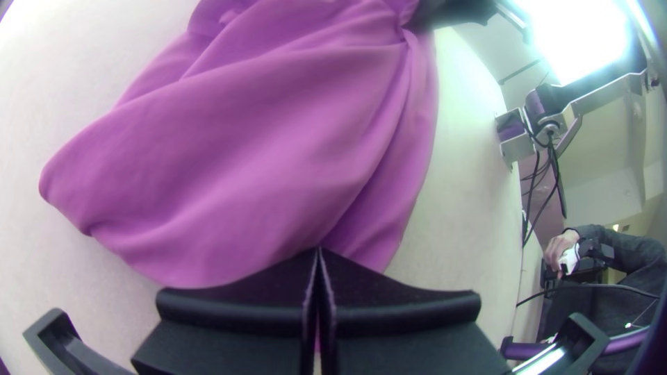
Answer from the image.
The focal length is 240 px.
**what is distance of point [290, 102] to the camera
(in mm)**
97 mm, roughly.

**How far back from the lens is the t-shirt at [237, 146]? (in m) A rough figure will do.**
Close to 0.09 m.

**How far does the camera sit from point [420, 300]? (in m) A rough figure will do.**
Approximately 0.04 m.

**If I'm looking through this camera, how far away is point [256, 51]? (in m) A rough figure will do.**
0.11 m from the camera.

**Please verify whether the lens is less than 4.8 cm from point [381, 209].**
no

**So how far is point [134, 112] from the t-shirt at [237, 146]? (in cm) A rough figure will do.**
5 cm

